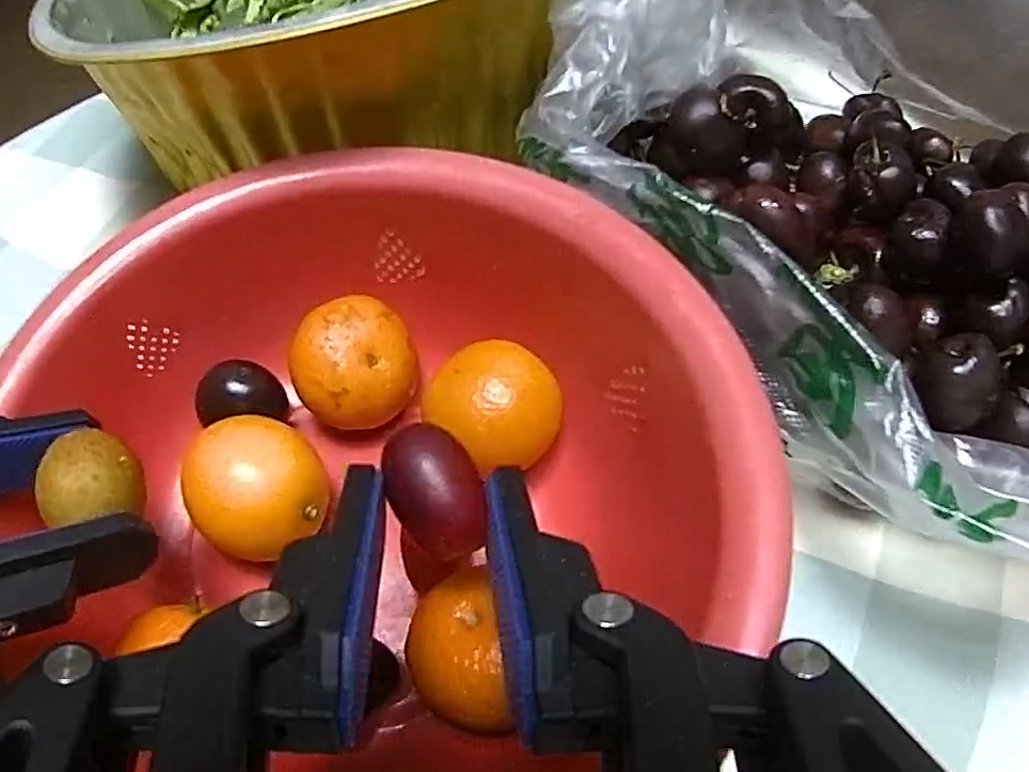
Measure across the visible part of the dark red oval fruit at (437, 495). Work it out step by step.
Physical size ≈ 2.7 cm
Endpoints: (404, 428), (467, 555)
Size in pixels = sqrt((467 - 404)^2 + (555 - 428)^2) = 142 px
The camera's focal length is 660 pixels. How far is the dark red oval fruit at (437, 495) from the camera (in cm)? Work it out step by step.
Depth = focal length * physical size / size in pixels = 660 * 2.7 / 142 = 12.5 cm
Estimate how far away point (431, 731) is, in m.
0.136
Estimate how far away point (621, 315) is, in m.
0.152
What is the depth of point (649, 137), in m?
0.211
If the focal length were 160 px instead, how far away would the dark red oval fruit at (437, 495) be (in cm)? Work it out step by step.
Depth = focal length * physical size / size in pixels = 160 * 2.7 / 142 = 3.0 cm
